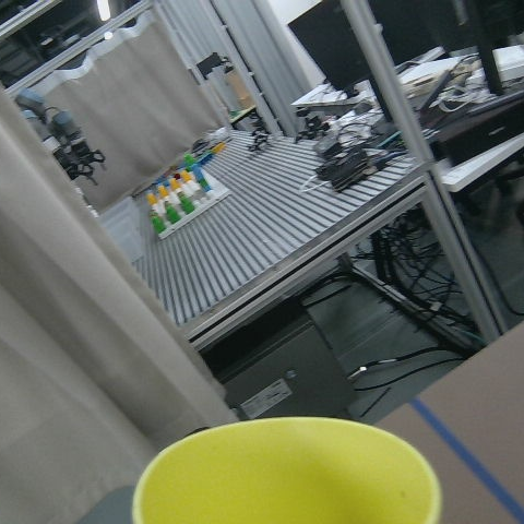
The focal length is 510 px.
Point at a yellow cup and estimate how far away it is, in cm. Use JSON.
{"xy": [293, 469], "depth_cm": 17.1}
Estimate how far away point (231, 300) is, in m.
1.029
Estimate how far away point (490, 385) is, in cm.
48.6
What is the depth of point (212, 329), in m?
1.025
